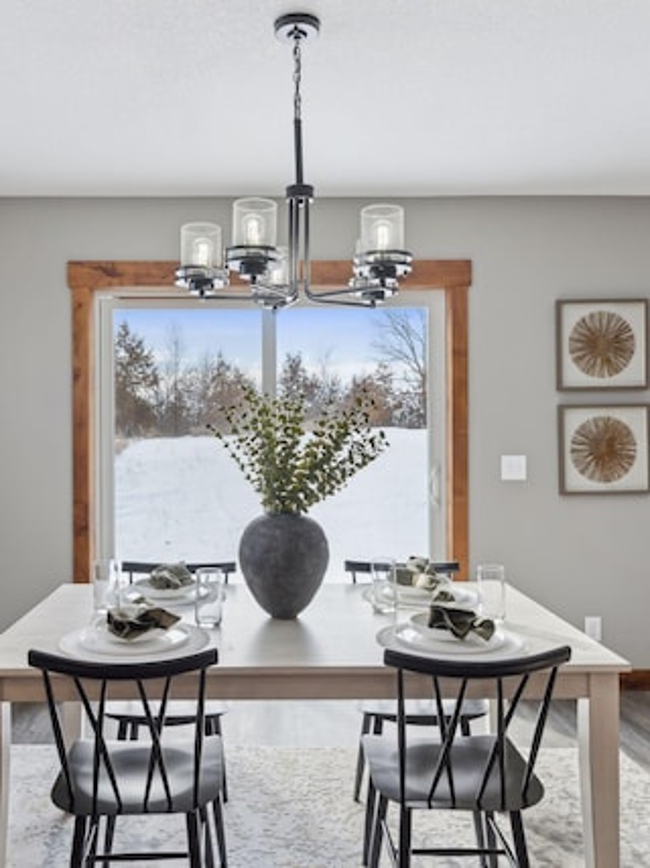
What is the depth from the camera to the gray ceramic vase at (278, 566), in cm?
251.6
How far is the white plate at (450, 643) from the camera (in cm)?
212.7
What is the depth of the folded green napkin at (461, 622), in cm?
214.4
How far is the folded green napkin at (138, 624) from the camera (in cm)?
213.3
